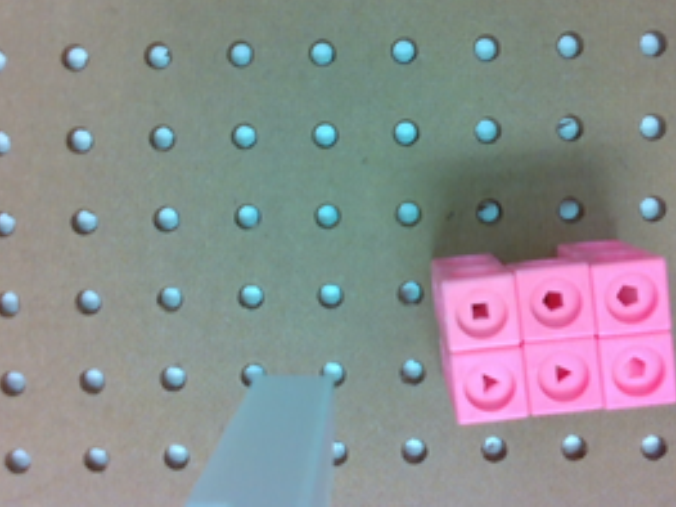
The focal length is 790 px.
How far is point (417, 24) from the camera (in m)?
0.241
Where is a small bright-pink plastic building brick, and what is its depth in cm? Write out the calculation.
Location: (484, 382)
Edge pixels: (448, 386), (522, 377)
Apparent size = sqrt((522 - 448)^2 + (386 - 377)^2) = 75 px
Real size: about 2.0 cm
Depth = focal length * real size / apparent size = 790 * 2.0 / 75 = 21.1 cm
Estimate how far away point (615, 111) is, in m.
0.243
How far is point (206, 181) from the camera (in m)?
0.245
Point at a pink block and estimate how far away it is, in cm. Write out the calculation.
Location: (636, 361)
Edge pixels: (601, 374), (675, 367)
Apparent size = sqrt((675 - 601)^2 + (374 - 367)^2) = 74 px
Real size: about 1.9 cm
Depth = focal length * real size / apparent size = 790 * 1.9 / 74 = 20.3 cm
